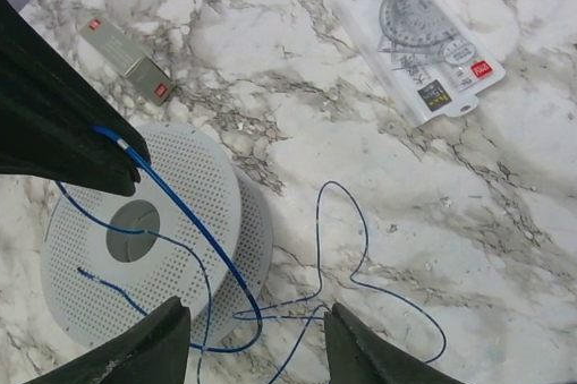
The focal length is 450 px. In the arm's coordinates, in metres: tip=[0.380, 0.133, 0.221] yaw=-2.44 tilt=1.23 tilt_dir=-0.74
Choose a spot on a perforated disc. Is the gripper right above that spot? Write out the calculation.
Perforated disc: at (91, 312)
Spot straight below the gripper: (363, 367)
Gap right in the picture: about -0.204 m
Gap up in the picture: about 0.047 m
Picture right, in the arm's axes = (cos(yaw), sin(yaw)) = (cos(-2.44), sin(-2.44)) = (-0.764, -0.645)
Picture up, in the arm's axes = (-sin(yaw), cos(yaw)) = (0.645, -0.764)
Move = gap right * picture right + gap up * picture up = -0.204 * (-0.764, -0.645) + 0.047 * (0.645, -0.764) = (0.186, 0.096) m
Target = tip + move = (0.380, 0.133) + (0.186, 0.096) = (0.566, 0.229) m
Length of the move = sqrt(0.186^2 + 0.096^2) = 0.209 m
Lined up (within 0.02 m)? 0.209 >= 0.02, so no
